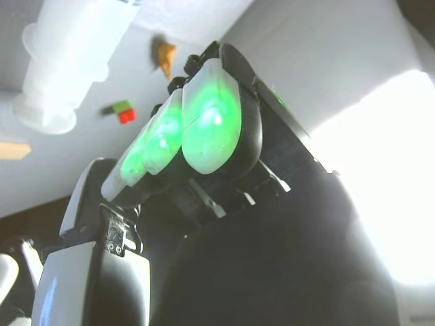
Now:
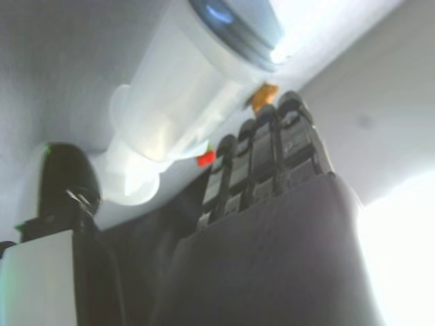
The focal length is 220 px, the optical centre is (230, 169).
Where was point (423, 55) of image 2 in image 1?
[303, 48]
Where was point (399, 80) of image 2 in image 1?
[290, 67]
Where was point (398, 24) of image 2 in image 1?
[286, 25]
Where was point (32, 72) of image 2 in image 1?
out of view
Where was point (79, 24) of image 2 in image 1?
out of view
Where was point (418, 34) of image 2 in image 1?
[299, 33]
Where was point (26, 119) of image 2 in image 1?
out of view
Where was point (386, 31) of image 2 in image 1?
[279, 29]
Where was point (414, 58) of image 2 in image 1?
[298, 50]
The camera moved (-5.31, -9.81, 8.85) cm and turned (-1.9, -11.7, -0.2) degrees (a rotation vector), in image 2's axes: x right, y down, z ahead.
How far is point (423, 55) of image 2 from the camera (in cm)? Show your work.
In image 1: (303, 48)
Lens distortion: too large to triangulate
Depth ≈ 34.9 cm
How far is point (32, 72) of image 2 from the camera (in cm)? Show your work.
In image 1: out of view, so can't triangulate
Depth ≈ 11.8 cm
